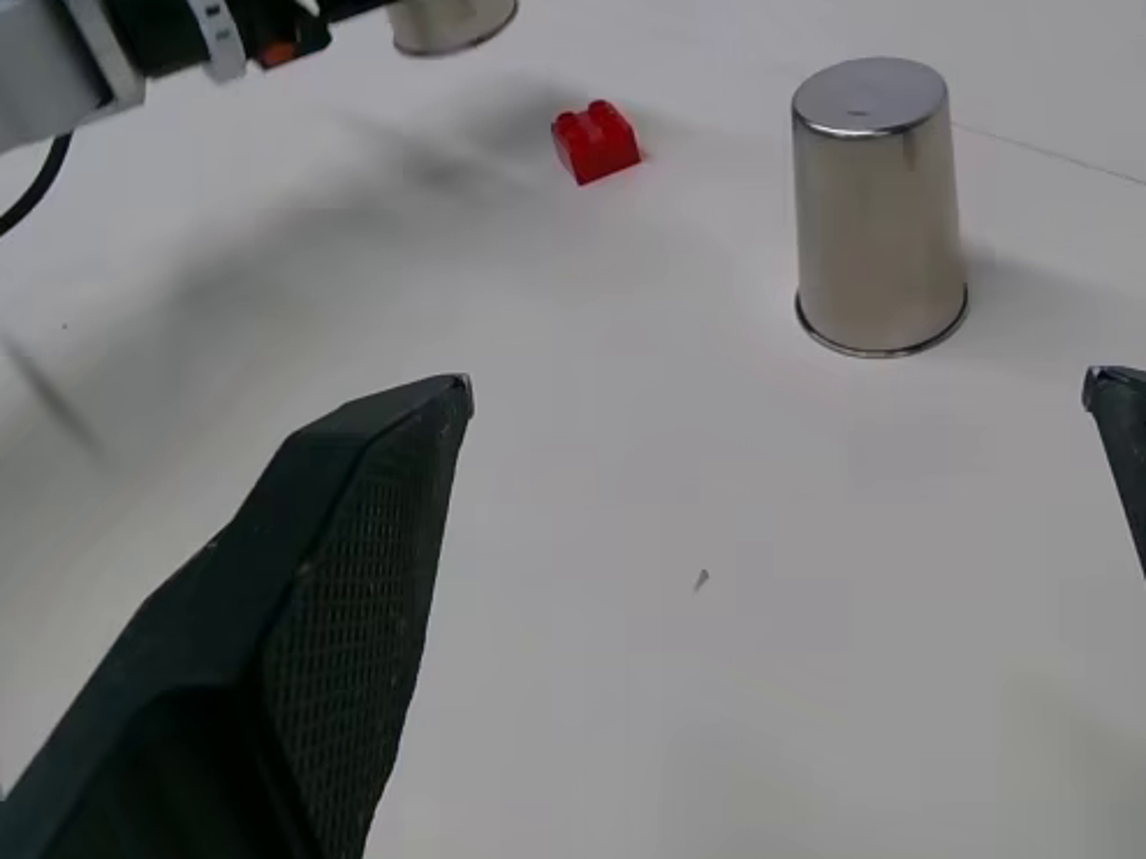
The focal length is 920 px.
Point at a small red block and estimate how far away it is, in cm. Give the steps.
Pixel: (593, 140)
Edge pixels: (561, 154), (630, 126)
Apparent size = √((630 - 561)² + (154 - 126)²) = 74 px
True size ≈ 3.3 cm
Depth = focal length · true size / apparent size = 920 · 3.3 / 74 = 41.0 cm
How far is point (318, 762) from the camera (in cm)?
6.3
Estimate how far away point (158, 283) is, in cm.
40.4
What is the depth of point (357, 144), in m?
0.468
